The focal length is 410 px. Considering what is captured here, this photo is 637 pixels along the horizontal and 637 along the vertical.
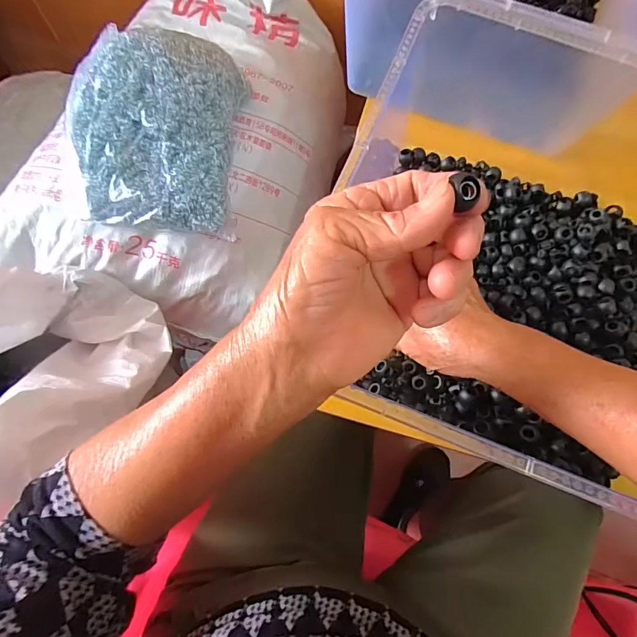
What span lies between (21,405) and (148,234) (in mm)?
224

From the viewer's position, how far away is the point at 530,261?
37.2cm

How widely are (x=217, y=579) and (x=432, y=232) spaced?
1.224 feet

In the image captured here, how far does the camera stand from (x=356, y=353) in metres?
0.184

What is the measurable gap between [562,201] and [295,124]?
13.52 inches

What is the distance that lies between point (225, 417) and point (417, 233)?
11.9 centimetres

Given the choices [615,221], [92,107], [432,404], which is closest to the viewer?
[432,404]

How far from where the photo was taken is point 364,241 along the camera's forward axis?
0.170m

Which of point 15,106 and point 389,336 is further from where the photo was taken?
point 15,106

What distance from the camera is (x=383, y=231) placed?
0.550 ft

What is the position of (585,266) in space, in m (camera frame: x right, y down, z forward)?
(0.233, -0.046, 0.357)

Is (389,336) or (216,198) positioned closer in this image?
(389,336)

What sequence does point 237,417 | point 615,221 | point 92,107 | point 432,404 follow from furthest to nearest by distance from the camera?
point 92,107, point 615,221, point 432,404, point 237,417

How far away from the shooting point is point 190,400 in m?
0.194

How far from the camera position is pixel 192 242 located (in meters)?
0.470

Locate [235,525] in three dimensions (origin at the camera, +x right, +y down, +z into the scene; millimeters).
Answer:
(-81, 204, 403)

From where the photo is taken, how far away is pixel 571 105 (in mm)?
413

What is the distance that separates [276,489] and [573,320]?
1.063 ft

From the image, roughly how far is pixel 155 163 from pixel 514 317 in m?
0.386

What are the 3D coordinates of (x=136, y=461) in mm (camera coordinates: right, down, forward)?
(-93, 73, 209)

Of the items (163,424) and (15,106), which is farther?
(15,106)

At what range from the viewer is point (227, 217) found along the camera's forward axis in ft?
1.459

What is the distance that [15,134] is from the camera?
2.418 feet
